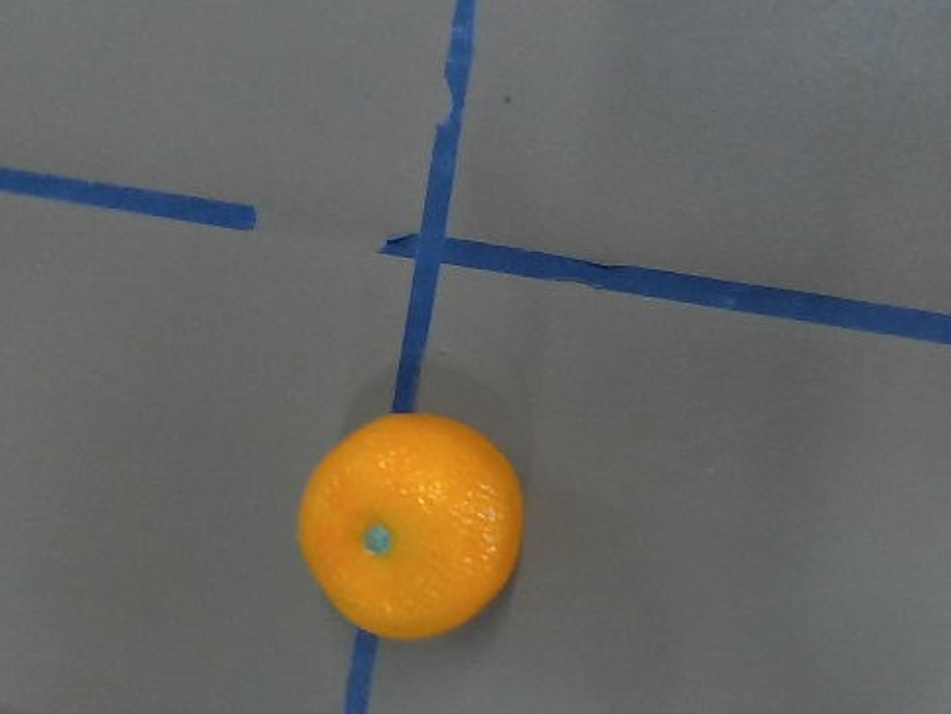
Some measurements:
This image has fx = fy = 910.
Question: In this picture, how far from the camera is the orange?
Answer: 28.6 cm

Question: Before I pick it up, is the orange wider than 10 cm? (yes/no)
Answer: no

